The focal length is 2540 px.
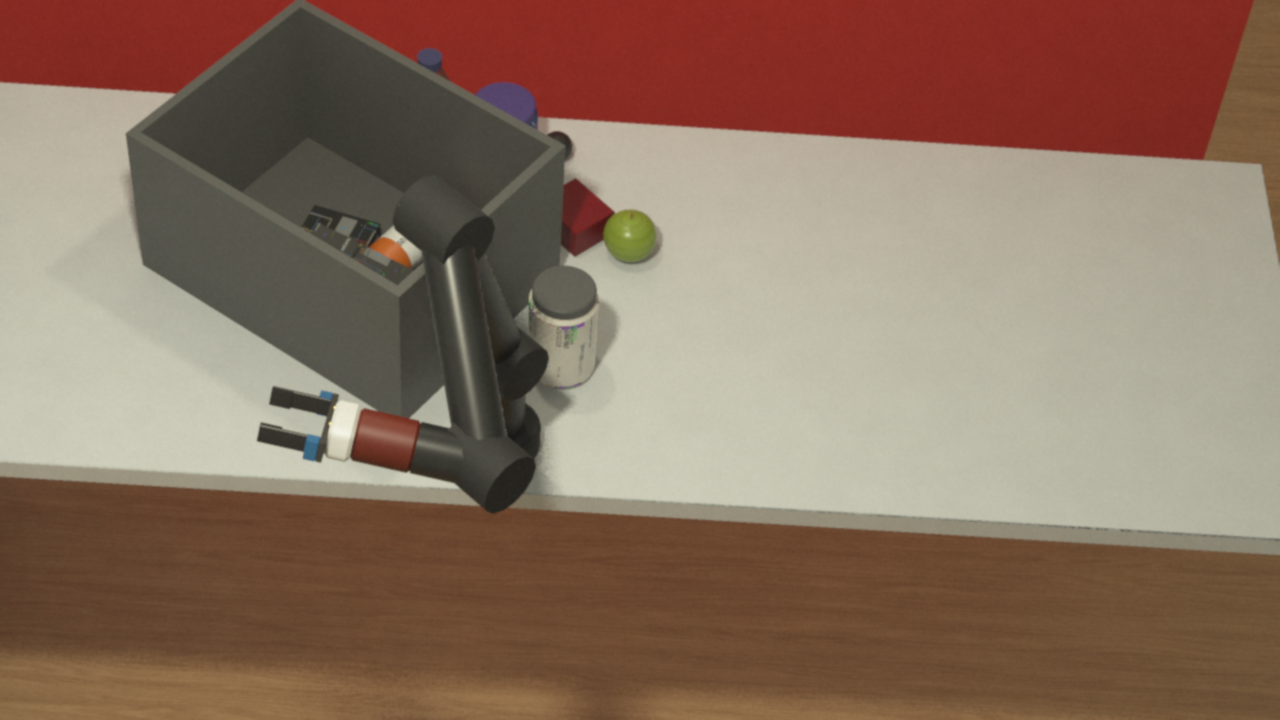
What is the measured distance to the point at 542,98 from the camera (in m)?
3.59

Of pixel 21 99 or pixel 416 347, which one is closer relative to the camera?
pixel 416 347

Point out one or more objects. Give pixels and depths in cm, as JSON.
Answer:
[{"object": "jar", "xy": [565, 323], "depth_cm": 287.6}]

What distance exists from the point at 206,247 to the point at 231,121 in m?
0.19

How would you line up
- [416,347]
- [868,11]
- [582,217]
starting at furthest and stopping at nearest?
[868,11]
[582,217]
[416,347]

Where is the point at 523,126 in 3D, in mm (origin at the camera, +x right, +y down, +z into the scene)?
(-134, -269, 2933)

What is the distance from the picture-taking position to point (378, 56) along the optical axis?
3.01m

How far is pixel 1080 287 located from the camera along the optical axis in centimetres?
312.0

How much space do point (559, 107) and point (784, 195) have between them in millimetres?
529

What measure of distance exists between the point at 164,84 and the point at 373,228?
671mm

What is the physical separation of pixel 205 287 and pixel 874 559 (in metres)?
1.23

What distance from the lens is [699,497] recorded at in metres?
2.87

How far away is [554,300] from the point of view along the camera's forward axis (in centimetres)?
287.4

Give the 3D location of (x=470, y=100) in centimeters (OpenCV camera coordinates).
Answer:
(-19.7, -30.2, 295.6)

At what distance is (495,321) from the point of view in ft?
8.79

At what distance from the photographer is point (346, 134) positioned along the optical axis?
3152 mm

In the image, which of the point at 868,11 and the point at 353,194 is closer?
the point at 353,194

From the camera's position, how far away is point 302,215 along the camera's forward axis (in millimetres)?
3119
